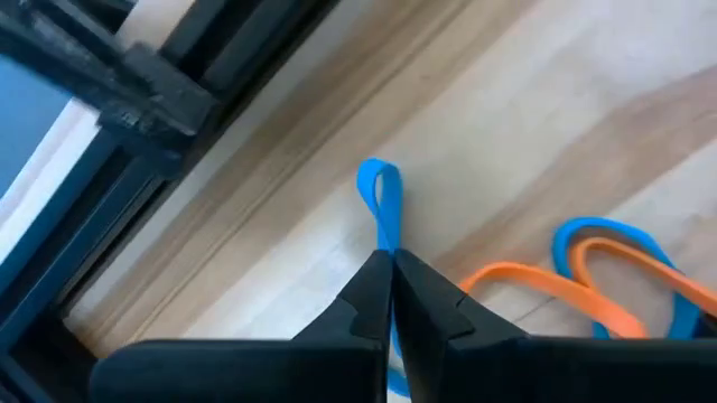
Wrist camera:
1. Compute the depth of the surface at [550, 71] in camera coordinates. Tell me briefly.
The depth of the surface at [550, 71] is 9.5cm.
2. Estimate the distance between the camera and the surface at [204, 71]. Use a full sentence.
The distance between the lens and the surface at [204, 71] is 9.4cm.
3. Looking at this photo, what's the depth of the frame rail at pixel [169, 102]? Use a full sentence.
The distance between the lens and the frame rail at pixel [169, 102] is 8.7cm.
4. Between the frame rail at pixel [169, 102] and the surface at [310, 85], how far is it? Use a full sentence.
The surface at [310, 85] and the frame rail at pixel [169, 102] are 3.8cm apart.
